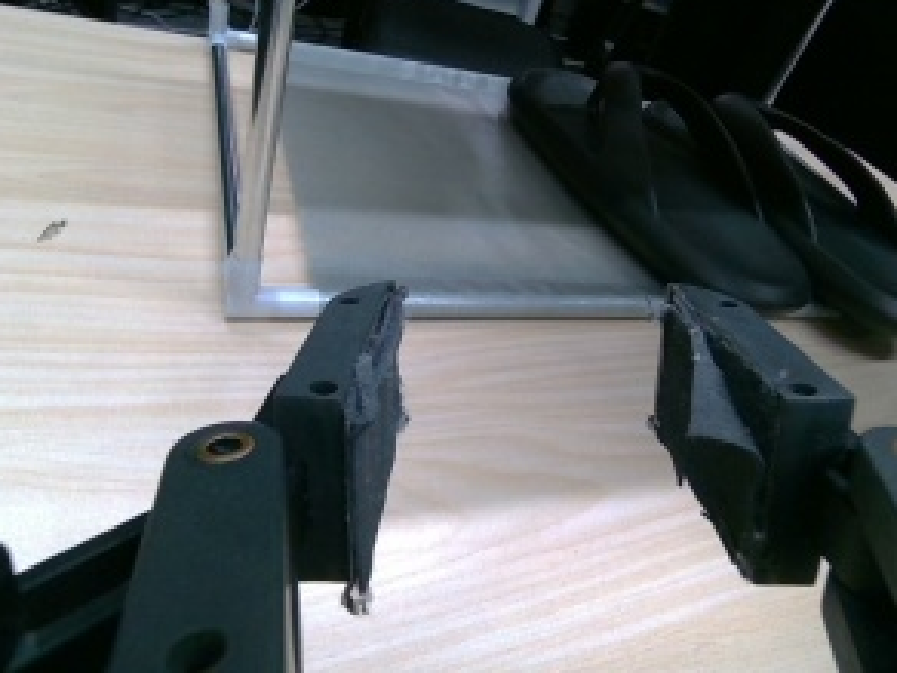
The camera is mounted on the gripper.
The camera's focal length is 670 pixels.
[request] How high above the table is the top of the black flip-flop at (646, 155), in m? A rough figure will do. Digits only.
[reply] 0.05
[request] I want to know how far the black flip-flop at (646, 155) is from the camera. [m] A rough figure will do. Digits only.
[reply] 0.37
